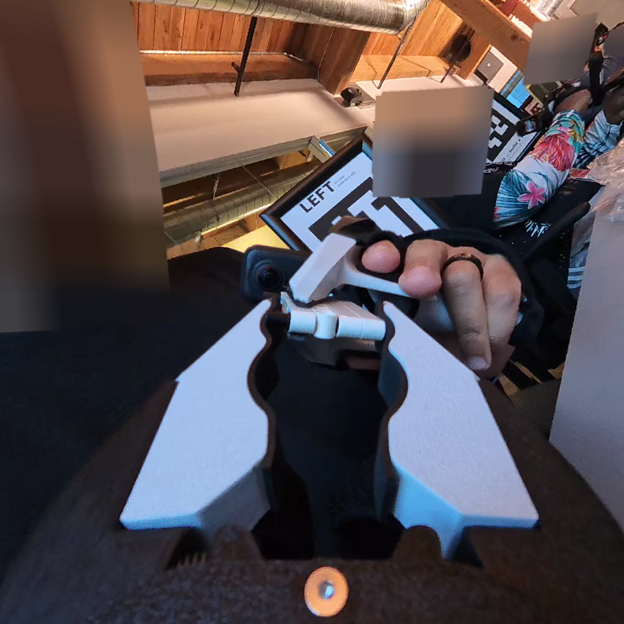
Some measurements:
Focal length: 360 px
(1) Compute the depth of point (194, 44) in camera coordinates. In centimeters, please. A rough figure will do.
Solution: I'd say 323 cm.
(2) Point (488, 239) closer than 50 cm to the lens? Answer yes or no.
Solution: yes
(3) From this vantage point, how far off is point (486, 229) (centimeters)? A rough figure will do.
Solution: That's 93 cm.
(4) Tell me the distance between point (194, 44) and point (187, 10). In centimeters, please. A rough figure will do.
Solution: Close to 29 cm.
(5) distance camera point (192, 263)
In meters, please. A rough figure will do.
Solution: It's roughly 0.38 m from the lens.
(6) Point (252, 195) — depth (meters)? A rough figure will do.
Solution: 3.92 m.
